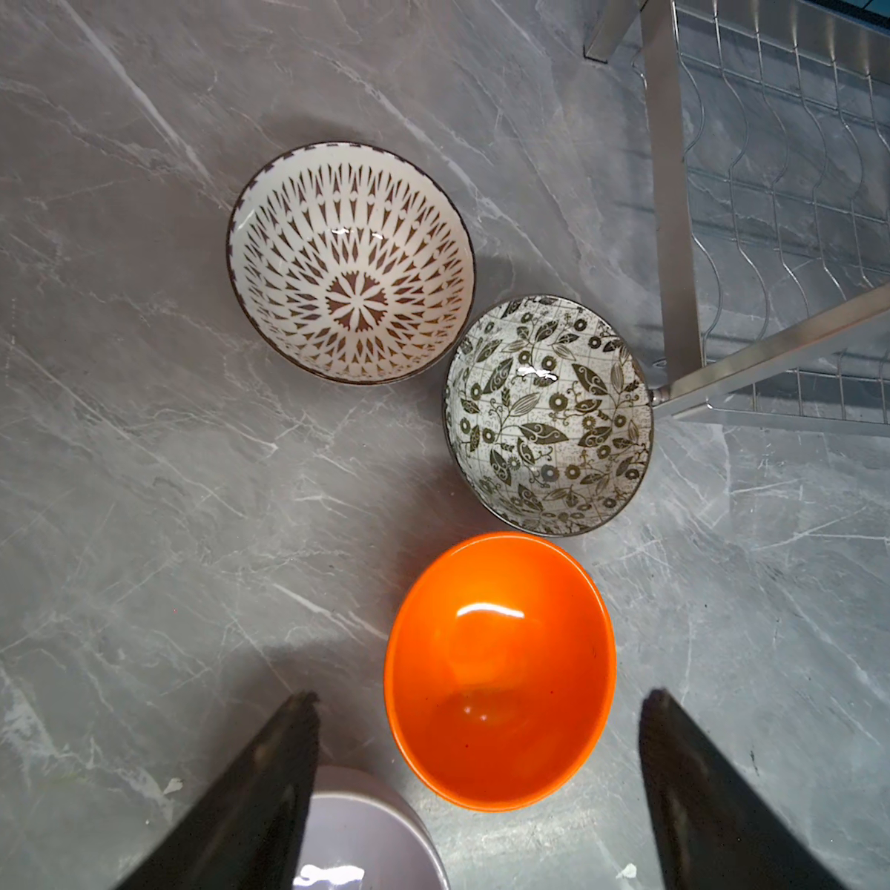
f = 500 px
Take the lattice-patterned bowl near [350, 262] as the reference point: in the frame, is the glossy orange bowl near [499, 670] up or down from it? down
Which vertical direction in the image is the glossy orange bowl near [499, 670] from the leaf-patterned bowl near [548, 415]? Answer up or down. down
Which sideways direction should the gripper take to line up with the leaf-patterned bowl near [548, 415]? right
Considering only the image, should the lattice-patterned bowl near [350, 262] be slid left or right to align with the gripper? right
